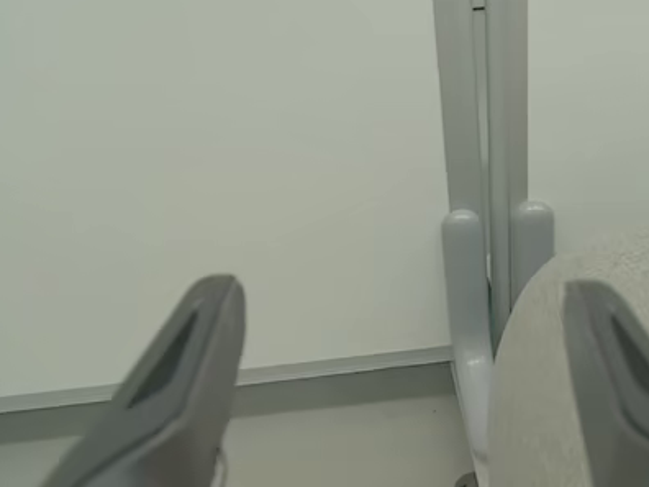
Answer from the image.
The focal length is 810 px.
Question: is pixel [353, 458] further away than 200 cm from cam
(yes/no)
Answer: no

Question: is pixel [4, 202] further away than 44 cm from cam
(yes/no)
Answer: yes

Question: is pixel [199, 153] further away than 35 cm from cam
(yes/no)
Answer: yes

Question: is pixel [530, 94] further away than 30 cm from cam
(yes/no)
Answer: yes

Question: is pixel [420, 364] further away than 200 cm from cam
(yes/no)
Answer: no

Question: is pixel [277, 317] further away than 41 cm from cam
(yes/no)
Answer: yes

Question: depth of pixel [340, 22]
Give it in cm. A rough figure will do.
Answer: 69

